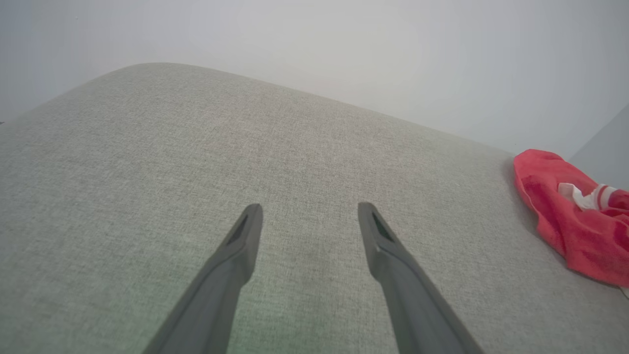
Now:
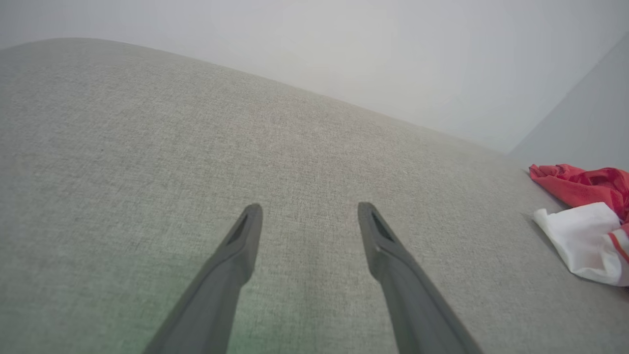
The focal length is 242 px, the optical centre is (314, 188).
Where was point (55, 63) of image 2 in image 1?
[153, 86]
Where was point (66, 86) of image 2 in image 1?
[166, 106]
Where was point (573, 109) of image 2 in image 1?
out of view
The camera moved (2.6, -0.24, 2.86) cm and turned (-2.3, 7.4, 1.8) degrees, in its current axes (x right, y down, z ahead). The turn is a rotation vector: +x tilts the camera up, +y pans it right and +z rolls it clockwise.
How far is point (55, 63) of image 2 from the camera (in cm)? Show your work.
Match in image 1: (153, 86)
Lens distortion: too large to triangulate
Estimated depth ≈ 22.6 cm
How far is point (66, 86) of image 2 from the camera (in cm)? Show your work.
Match in image 1: (166, 106)
Lens distortion: too large to triangulate
Estimated depth ≈ 19.9 cm
